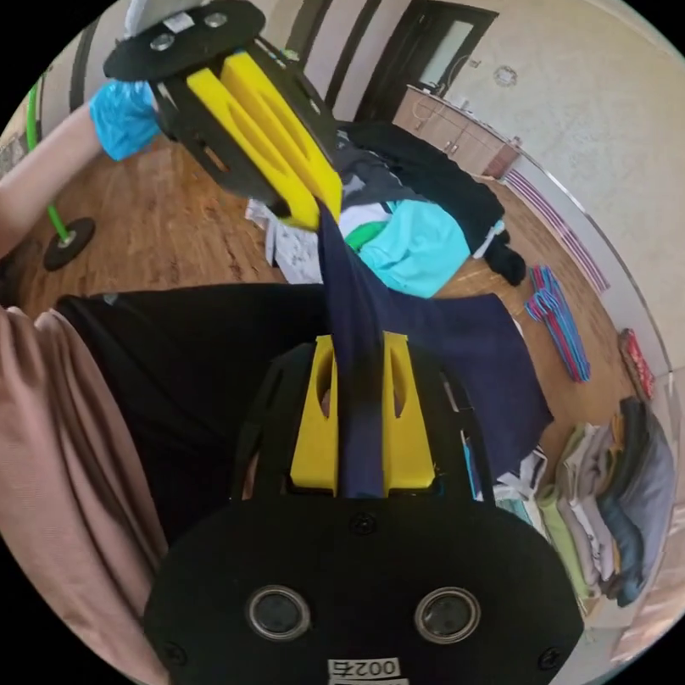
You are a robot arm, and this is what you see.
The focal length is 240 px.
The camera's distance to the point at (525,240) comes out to 40.3 in.
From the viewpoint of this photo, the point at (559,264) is 44.3 in away.
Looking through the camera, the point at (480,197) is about 25.0 in away.
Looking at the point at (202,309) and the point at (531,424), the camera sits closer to the point at (202,309).
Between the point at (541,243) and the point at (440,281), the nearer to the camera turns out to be the point at (440,281).
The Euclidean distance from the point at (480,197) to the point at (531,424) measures 28.1 in.
